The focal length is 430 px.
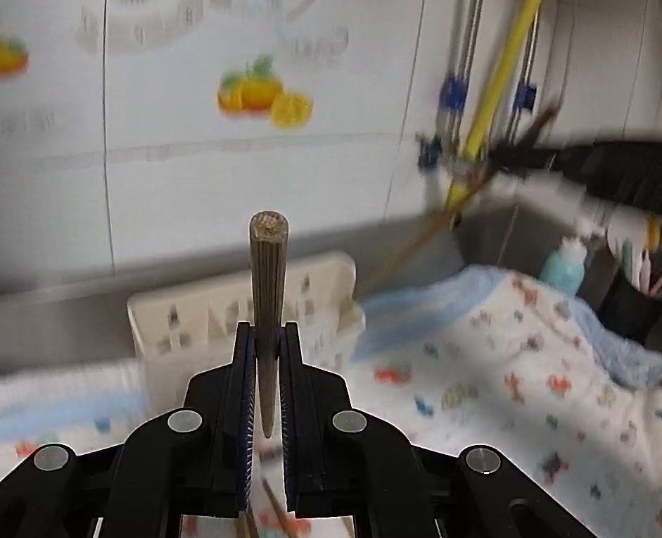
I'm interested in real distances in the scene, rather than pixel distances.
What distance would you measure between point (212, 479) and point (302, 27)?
38.1cm

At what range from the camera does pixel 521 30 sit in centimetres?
42.9

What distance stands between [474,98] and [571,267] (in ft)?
0.96

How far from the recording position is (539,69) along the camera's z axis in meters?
0.59

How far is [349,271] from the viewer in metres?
0.39

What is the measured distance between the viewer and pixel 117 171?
32.8 cm

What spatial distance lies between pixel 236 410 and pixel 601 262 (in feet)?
2.26

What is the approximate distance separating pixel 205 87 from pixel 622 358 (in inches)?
24.87

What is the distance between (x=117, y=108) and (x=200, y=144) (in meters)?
0.08

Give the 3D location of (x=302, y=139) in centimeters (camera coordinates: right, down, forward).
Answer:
(-2.7, -12.9, 42.0)

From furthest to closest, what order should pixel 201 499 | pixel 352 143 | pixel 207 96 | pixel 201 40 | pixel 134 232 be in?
pixel 352 143, pixel 134 232, pixel 207 96, pixel 201 40, pixel 201 499

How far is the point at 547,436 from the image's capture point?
42.7cm

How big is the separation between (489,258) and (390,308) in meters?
0.26

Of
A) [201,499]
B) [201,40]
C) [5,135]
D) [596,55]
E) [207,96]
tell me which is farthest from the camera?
[596,55]

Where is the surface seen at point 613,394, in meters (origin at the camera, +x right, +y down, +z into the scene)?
(0.395, 0.180, 0.490)

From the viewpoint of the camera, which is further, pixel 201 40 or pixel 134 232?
pixel 134 232

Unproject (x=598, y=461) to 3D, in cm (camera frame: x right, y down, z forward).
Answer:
(31.5, 22.7, 39.6)

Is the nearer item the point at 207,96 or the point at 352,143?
the point at 207,96

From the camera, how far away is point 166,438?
0.244 ft

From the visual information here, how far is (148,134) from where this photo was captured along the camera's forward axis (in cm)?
32.7

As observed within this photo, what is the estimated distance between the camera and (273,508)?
32.3cm

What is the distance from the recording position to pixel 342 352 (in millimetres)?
387

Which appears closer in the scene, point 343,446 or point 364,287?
point 343,446
